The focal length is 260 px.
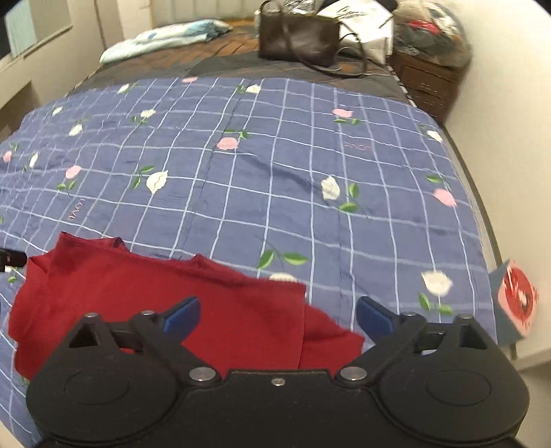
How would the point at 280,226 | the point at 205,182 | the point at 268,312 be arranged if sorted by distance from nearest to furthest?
the point at 268,312
the point at 280,226
the point at 205,182

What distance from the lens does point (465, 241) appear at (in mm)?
362

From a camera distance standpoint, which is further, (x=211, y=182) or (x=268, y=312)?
(x=211, y=182)

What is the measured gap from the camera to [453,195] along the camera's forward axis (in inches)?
16.15

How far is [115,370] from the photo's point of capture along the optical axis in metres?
0.049

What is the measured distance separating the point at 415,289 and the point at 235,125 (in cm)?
44.7

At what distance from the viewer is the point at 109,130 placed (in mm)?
495

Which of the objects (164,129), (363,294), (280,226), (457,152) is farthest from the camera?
(457,152)

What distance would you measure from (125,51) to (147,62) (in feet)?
1.011

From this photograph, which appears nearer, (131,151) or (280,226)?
(280,226)

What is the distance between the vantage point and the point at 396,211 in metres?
0.391

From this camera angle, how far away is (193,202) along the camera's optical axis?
39.5cm

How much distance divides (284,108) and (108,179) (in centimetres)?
40.6

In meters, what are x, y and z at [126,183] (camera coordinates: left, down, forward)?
(0.287, -0.103, 0.417)

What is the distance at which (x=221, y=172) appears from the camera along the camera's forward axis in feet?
1.389

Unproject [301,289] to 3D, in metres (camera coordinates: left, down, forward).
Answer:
(-0.025, 0.058, 0.282)

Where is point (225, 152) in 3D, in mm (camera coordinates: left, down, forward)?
(97, -154, 443)

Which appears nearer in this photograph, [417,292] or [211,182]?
[417,292]

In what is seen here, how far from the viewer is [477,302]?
0.310 metres

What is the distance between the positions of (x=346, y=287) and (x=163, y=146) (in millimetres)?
423

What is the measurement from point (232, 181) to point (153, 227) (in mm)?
150

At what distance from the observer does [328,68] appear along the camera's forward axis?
75.6cm

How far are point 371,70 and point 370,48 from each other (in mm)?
105
